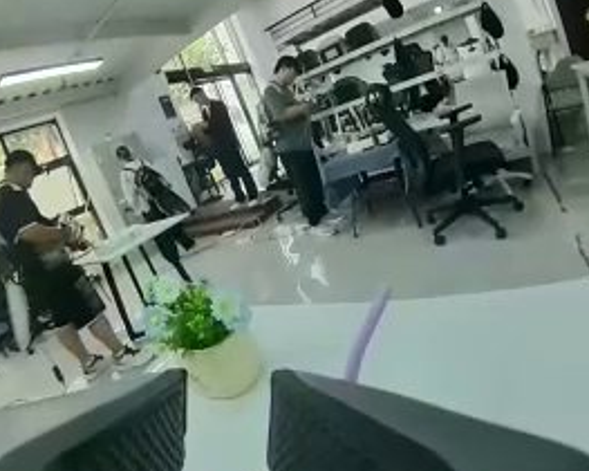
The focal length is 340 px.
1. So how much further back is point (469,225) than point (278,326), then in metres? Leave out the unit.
1.66
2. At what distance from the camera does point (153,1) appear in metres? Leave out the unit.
2.97
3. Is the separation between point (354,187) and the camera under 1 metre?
no
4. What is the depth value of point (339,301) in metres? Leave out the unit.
2.02
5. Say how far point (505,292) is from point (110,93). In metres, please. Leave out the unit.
5.63
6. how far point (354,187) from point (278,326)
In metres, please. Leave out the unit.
2.46
